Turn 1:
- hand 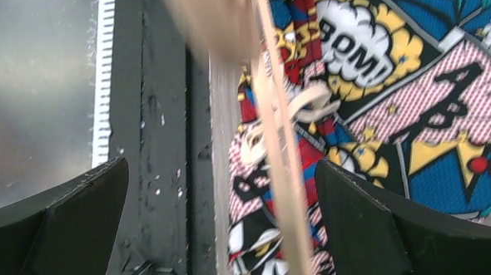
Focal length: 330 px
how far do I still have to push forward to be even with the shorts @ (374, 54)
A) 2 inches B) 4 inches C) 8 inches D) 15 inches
C)
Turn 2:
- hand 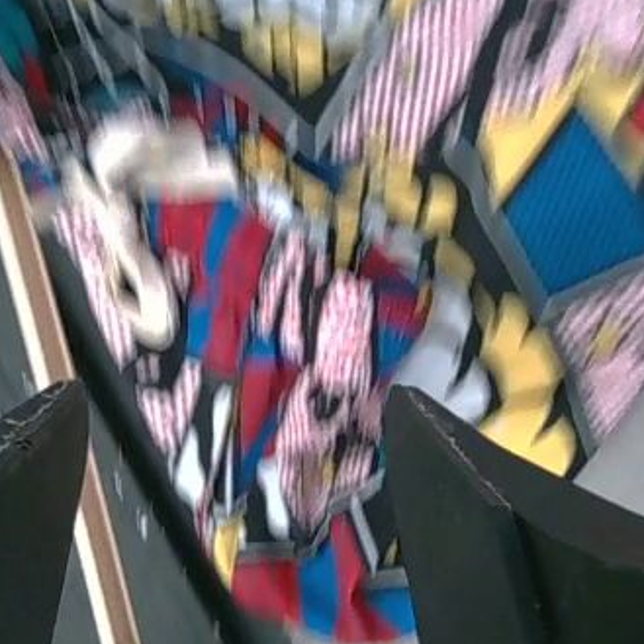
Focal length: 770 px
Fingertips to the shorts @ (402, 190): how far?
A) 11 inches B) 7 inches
B)
